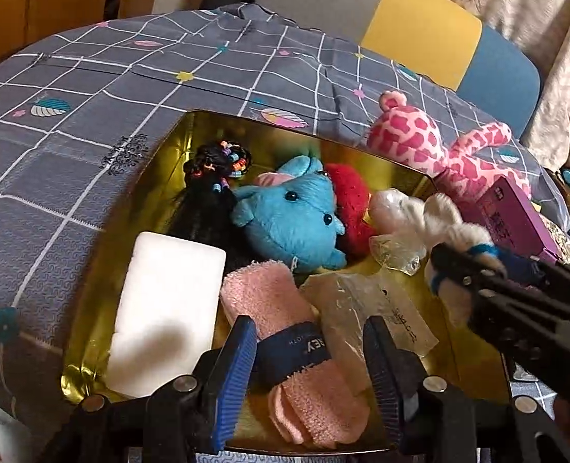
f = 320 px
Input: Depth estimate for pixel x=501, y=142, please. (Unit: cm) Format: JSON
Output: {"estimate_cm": 33.8}
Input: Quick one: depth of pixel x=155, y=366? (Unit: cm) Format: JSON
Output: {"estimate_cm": 14.7}
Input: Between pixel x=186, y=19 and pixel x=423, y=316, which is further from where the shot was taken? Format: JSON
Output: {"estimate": "pixel x=186, y=19"}
